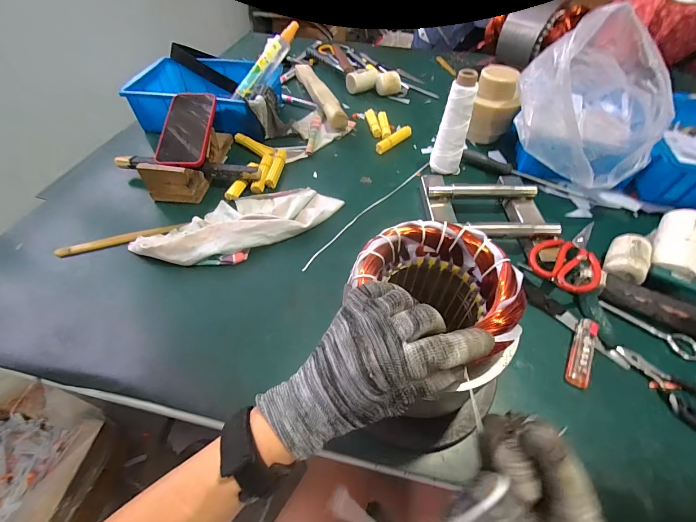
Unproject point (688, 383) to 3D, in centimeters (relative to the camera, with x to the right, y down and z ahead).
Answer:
(38.8, 13.9, 36.6)

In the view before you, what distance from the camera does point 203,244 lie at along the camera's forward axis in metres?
0.469

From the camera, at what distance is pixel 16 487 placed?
65.8 centimetres

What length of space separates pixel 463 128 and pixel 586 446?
47.9 cm

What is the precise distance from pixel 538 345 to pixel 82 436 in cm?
87.6

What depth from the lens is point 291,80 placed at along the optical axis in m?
0.880

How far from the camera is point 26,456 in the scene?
68.6 cm

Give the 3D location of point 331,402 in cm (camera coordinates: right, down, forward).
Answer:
(-1.1, 9.5, 21.6)

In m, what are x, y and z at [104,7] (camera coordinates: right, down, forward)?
(-0.904, -0.941, 1.196)

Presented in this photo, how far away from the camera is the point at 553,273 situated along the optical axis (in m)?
0.428

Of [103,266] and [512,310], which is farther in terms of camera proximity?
[103,266]

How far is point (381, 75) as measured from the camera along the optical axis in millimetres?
787

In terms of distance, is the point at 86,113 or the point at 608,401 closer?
the point at 608,401

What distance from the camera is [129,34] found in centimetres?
132.7

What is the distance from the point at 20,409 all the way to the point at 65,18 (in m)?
1.217

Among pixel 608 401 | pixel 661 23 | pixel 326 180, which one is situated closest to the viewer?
pixel 608 401

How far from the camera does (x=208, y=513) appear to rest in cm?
20.9

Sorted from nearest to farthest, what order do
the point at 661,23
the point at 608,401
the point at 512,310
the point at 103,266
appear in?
the point at 512,310
the point at 608,401
the point at 103,266
the point at 661,23

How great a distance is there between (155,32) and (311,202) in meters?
1.536

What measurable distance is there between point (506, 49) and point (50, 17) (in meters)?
1.386

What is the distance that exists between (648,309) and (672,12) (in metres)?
0.947

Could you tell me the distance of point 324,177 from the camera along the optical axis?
2.011 feet

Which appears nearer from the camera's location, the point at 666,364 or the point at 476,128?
the point at 666,364
